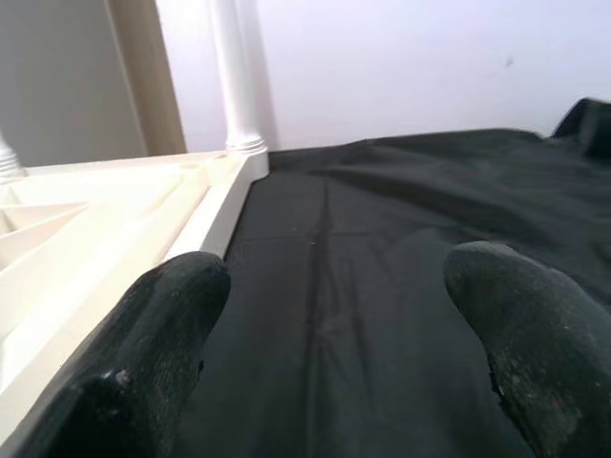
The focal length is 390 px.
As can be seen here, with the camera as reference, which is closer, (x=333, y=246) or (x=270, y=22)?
(x=333, y=246)

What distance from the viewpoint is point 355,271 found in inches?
11.89

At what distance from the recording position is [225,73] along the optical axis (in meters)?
0.51

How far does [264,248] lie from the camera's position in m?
0.35

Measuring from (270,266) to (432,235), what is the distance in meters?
0.14

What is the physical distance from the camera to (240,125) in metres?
0.52

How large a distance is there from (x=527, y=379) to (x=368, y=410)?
0.422 feet

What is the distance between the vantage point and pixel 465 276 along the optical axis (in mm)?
92

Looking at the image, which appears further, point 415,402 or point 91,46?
point 91,46

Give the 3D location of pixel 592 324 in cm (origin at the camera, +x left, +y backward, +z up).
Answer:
(-4.7, -6.3, -1.6)

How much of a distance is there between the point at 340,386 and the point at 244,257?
0.17 m

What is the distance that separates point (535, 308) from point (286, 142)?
1.983ft

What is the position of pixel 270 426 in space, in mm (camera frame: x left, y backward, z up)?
(16, -178, -93)

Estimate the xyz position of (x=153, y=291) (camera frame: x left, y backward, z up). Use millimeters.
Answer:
(29, -74, -13)

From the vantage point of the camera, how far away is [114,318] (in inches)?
2.68

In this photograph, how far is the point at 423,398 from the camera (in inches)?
7.18

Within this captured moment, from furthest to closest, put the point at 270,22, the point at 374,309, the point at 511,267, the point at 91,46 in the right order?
the point at 91,46, the point at 270,22, the point at 374,309, the point at 511,267

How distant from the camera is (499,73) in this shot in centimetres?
56.0

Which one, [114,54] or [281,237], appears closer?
[281,237]

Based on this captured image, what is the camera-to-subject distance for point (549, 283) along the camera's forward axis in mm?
71

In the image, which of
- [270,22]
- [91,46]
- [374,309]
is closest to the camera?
[374,309]

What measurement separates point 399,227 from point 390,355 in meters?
0.17

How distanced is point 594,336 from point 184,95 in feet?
2.12
